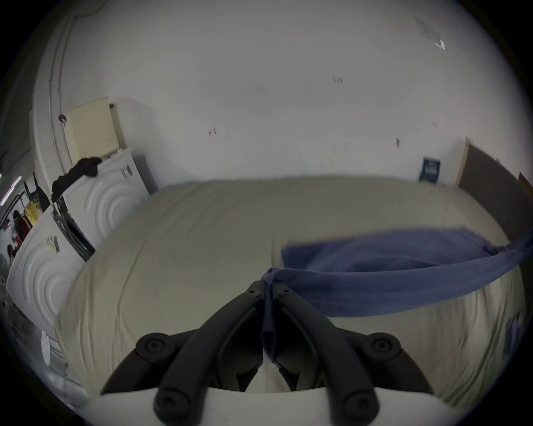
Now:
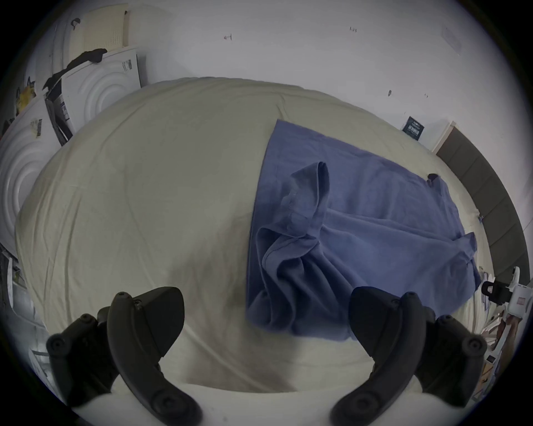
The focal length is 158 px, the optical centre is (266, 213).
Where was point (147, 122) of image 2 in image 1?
[148, 274]
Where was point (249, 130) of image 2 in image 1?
hidden
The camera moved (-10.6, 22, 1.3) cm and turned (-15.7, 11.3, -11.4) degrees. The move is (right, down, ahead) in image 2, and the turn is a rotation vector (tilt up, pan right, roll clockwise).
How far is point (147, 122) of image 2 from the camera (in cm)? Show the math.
Same point in image 1: (148, 274)
Lens distortion: too large to triangulate
Depth: about 25.7 cm
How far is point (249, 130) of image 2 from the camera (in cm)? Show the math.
Same point in image 1: hidden, so can't triangulate
Depth: about 25.2 cm
